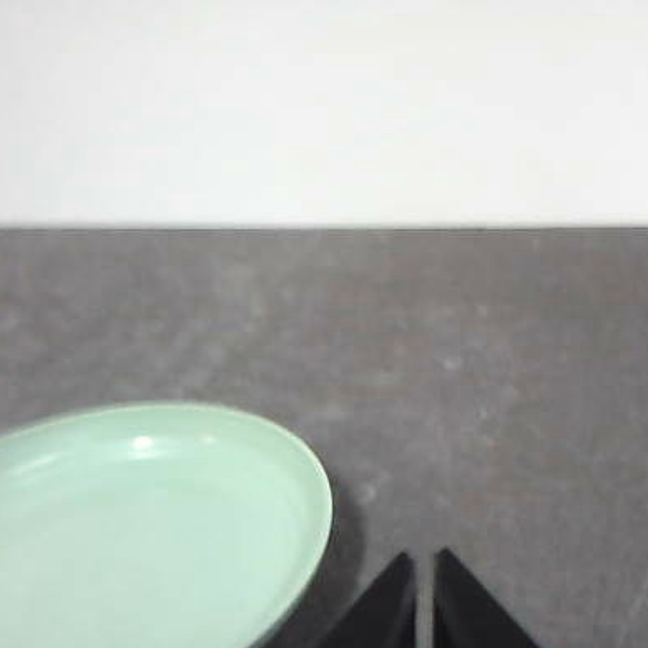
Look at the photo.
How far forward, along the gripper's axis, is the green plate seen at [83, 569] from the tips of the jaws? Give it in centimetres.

16.7 cm

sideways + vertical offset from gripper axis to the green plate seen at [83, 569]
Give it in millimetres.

left by 143 mm and down by 112 mm

